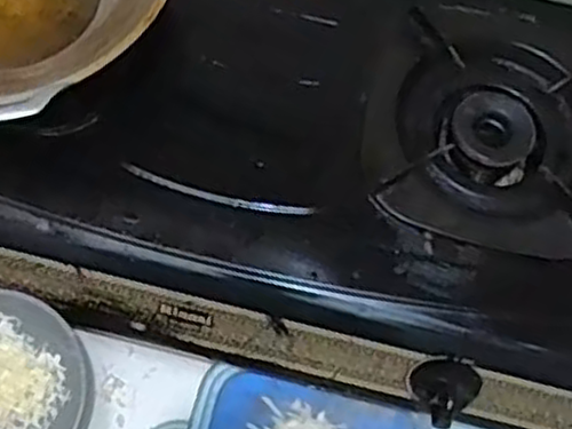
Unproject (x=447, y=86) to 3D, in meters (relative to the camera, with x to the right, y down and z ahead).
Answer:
(0.141, -0.112, 0.707)

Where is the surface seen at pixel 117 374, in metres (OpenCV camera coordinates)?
(-0.147, 0.140, 0.709)

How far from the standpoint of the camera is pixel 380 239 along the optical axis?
2.113ft

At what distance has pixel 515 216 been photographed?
0.66 metres

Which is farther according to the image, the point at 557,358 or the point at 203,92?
the point at 203,92

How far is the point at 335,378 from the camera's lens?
0.67 meters

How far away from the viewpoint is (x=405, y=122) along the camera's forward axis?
709mm

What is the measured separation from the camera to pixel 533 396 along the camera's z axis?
0.65 meters

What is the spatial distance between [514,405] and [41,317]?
15.62 inches

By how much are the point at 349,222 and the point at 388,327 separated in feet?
0.29

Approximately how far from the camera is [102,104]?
0.66m

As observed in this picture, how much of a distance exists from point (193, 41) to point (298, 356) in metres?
0.28

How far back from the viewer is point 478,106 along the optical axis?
2.309 feet

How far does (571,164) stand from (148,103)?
363 mm

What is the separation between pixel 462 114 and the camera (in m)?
0.70

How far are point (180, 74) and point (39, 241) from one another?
182 millimetres

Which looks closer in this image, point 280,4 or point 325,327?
point 325,327

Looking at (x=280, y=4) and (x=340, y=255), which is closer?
(x=340, y=255)

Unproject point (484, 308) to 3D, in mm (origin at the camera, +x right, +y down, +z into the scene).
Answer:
(153, 72, 634)

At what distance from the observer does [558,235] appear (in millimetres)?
651

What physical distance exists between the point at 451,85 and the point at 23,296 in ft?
1.35
